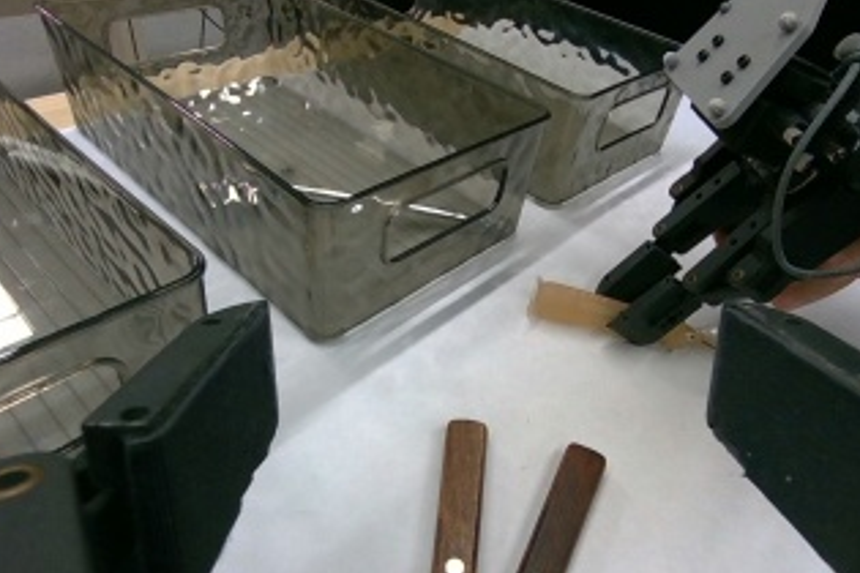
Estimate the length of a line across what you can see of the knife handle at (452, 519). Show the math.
True size ≈ 1.5 cm
Opposite edges: (436, 518), (480, 522)
Apparent size = √((480 − 436)² + (522 − 518)²) = 44 px
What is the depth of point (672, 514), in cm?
22.8
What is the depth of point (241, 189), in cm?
25.4
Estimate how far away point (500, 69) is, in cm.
36.1
